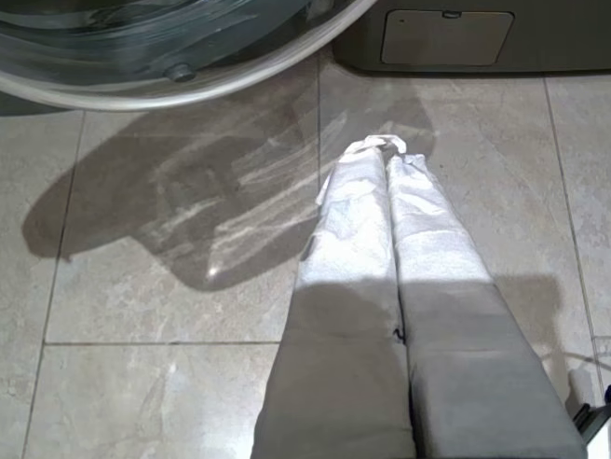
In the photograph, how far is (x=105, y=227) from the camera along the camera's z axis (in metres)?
0.787

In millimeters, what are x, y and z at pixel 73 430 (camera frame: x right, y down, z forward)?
(-262, 225, 699)

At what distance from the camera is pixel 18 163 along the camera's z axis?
82.2 centimetres

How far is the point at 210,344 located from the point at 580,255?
1.560 ft

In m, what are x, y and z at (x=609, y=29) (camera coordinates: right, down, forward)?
(0.398, -0.262, 0.756)

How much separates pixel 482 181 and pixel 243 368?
393 millimetres

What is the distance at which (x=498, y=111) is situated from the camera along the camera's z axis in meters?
0.838

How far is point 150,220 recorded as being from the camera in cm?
78.9

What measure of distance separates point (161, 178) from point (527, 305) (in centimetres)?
49.7

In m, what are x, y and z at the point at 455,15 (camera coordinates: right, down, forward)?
(0.185, -0.265, 0.723)

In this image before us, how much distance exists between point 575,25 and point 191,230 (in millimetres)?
559

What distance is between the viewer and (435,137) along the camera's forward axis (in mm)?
823

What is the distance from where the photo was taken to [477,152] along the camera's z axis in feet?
2.669

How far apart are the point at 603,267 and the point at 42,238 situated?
0.716m

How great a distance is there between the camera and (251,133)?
83.1 cm

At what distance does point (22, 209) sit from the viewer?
79.9cm

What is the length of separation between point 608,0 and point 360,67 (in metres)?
0.325

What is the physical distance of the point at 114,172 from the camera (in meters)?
0.814
